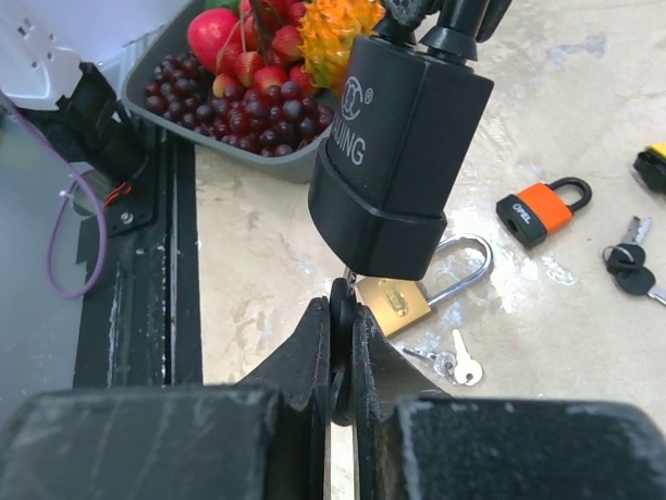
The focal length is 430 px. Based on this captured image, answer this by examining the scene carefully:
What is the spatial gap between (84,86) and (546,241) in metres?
0.47

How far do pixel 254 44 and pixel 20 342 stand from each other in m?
0.42

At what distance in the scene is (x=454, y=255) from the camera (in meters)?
0.35

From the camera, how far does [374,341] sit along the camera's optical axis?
0.346 ft

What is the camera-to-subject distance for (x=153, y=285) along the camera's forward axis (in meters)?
0.46

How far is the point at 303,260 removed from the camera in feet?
1.33

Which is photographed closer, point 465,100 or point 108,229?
point 465,100

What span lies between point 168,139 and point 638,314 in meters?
0.53

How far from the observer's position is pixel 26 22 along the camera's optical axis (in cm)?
38.9

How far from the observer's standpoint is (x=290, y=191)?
0.44m

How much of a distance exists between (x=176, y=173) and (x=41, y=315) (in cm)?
22.3

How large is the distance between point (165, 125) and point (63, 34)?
400 millimetres

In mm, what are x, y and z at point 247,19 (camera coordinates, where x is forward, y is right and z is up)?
(469, -92, 249)

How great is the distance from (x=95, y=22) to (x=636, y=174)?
788 mm

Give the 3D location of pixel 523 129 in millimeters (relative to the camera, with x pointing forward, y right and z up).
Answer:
(375, 169, 107)

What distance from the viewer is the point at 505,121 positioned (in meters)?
0.39

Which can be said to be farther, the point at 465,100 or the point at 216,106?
the point at 216,106

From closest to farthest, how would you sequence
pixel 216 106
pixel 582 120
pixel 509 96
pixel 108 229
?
pixel 582 120 < pixel 509 96 < pixel 216 106 < pixel 108 229

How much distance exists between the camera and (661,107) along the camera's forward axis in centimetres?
33.9

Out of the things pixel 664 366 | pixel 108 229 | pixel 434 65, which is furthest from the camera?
pixel 108 229

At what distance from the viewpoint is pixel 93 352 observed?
44.3cm

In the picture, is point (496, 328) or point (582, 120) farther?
point (582, 120)

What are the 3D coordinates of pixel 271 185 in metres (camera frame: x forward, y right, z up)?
(0.456, -0.064, 0.067)
